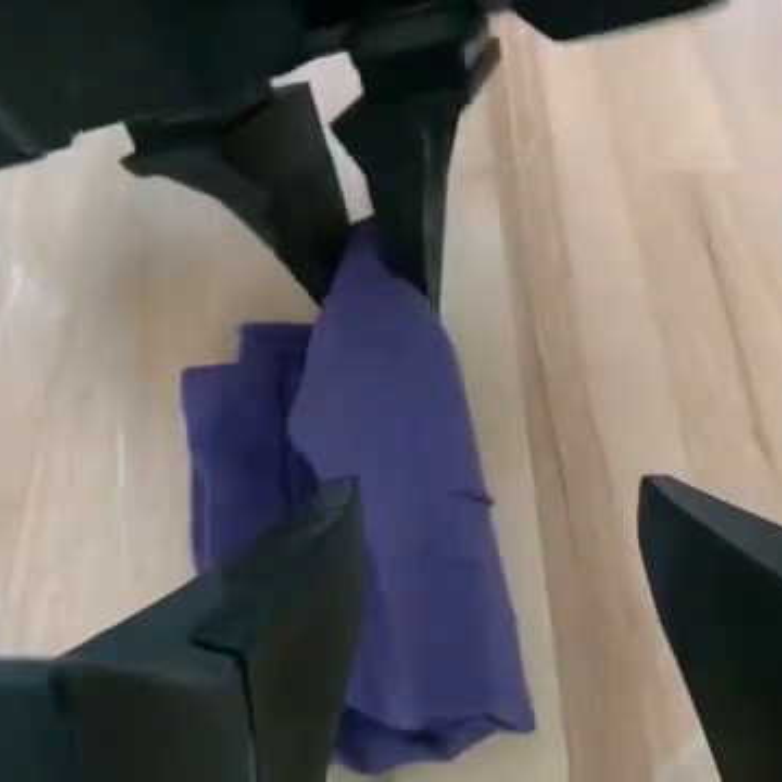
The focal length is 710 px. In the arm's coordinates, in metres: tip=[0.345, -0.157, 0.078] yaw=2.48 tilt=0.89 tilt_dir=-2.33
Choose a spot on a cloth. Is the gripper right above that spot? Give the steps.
Cloth: at (442, 698)
Spot straight below the gripper: (438, 639)
Gap right in the image ~ -0.003 m
Gap up in the image ~ -0.017 m
Image right, in the arm's axes = (cos(yaw), sin(yaw)) = (cos(2.48), sin(2.48)) = (-0.789, 0.614)
Image up, in the arm's axes = (-sin(yaw), cos(yaw)) = (-0.614, -0.789)
Move = gap right * image right + gap up * image up = -0.003 * (-0.789, 0.614) + (-0.017) * (-0.614, -0.789) = (0.013, 0.012) m
Target = tip + move = (0.345, -0.157) + (0.013, 0.012) = (0.358, -0.145) m
Distance to move = sqrt(0.013**2 + 0.012**2) = 0.018 m
Lined up (within 0.02 m)? 0.018 < 0.02, so yes
